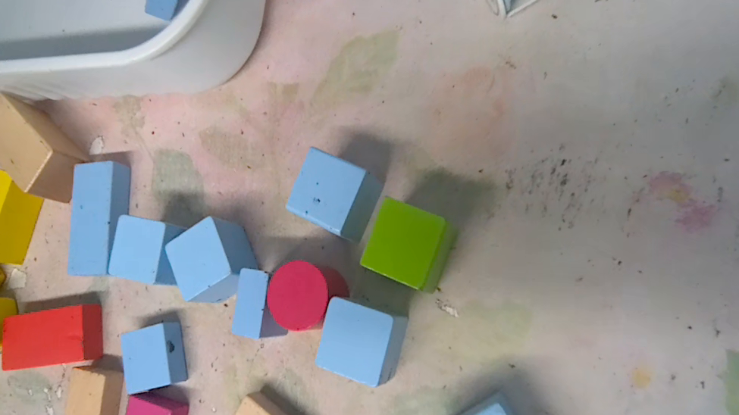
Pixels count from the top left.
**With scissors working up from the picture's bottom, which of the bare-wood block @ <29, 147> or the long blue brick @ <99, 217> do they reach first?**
the long blue brick

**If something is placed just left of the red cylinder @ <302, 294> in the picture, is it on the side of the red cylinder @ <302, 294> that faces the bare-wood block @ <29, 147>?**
yes

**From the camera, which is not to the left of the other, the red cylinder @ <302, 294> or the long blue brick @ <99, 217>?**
the red cylinder

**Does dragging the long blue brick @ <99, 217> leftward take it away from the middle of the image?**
yes

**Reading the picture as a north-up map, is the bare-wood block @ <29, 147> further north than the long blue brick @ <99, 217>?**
yes

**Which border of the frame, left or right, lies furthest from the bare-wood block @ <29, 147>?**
right

